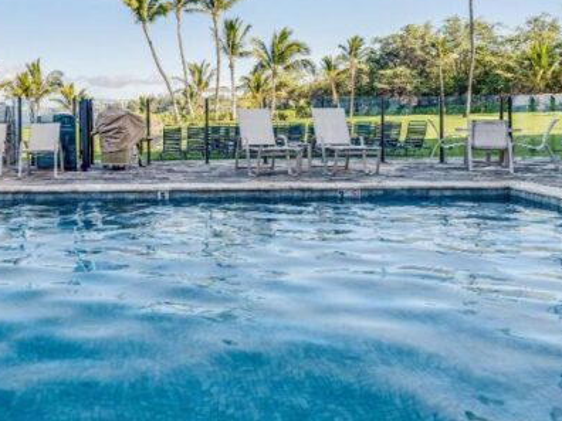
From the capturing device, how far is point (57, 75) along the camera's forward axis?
48509 millimetres

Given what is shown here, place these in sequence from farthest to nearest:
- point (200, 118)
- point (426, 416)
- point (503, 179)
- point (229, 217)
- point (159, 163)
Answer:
point (200, 118), point (159, 163), point (503, 179), point (229, 217), point (426, 416)

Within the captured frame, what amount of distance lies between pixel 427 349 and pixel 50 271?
286 cm

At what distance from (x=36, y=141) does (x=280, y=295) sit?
23.8 ft

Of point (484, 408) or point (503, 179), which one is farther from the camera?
point (503, 179)

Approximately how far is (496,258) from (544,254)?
48cm

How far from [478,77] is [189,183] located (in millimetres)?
42885

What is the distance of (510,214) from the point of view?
805 centimetres

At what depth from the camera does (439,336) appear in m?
4.07

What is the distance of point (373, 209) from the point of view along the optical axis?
27.1ft

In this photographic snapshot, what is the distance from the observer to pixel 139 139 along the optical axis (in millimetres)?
11696

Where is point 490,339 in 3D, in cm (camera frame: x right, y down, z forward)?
(108, 66, 403)

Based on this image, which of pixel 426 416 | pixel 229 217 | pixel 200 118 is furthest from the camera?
pixel 200 118

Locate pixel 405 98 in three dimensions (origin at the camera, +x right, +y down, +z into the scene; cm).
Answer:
(827, -789, 4830)

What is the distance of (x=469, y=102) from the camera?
23.3 meters

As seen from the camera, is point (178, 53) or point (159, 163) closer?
point (159, 163)

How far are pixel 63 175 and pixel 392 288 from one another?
7042mm

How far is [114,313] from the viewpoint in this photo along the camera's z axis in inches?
168

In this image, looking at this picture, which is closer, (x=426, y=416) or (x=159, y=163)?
(x=426, y=416)

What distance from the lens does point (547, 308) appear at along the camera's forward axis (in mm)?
4644

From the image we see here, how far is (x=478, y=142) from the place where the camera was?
11.5m

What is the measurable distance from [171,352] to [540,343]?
6.35 ft

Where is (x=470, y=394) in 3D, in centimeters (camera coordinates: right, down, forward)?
(80, 79, 334)
